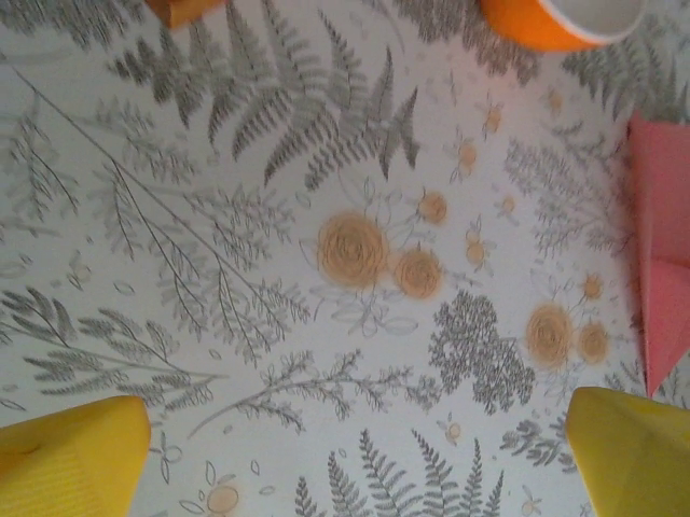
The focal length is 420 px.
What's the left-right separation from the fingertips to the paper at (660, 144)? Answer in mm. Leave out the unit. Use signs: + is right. +243
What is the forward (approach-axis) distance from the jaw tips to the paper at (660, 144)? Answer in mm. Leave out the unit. 265
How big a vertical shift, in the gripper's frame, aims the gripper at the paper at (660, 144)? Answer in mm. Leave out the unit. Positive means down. -10
